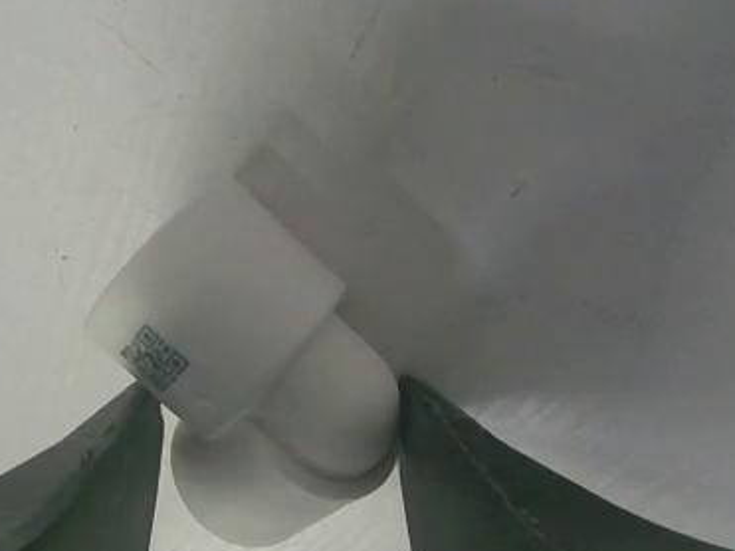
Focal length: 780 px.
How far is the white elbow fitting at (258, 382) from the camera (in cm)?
13.4
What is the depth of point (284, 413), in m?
0.132
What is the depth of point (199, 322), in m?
0.125
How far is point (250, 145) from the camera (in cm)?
13.9
